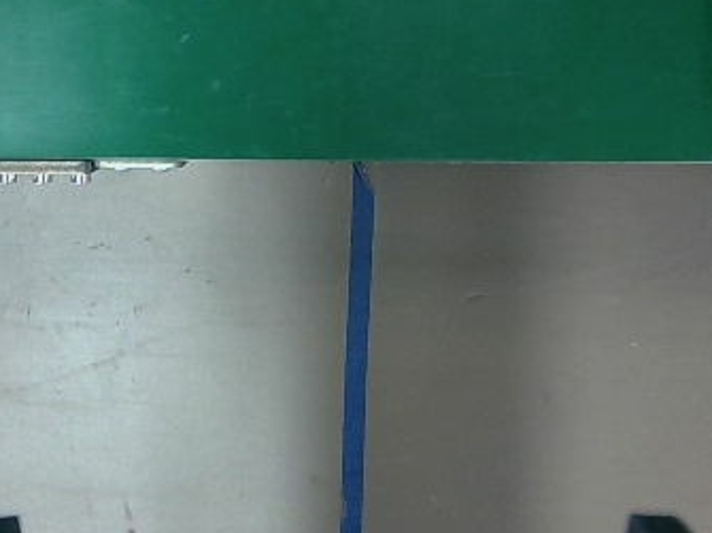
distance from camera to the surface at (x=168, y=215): 0.437 m
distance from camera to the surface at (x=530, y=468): 0.475 m
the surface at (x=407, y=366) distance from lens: 0.460 m
